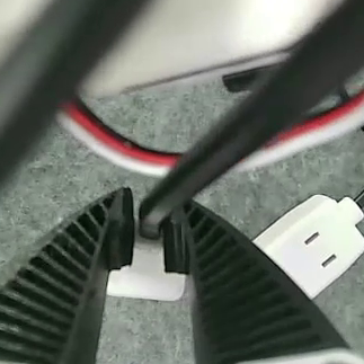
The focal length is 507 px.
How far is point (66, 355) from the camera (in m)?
0.08
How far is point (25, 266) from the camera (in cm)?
9.8
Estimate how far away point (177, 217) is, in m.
0.12
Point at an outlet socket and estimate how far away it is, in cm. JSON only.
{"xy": [311, 244], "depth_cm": 21.3}
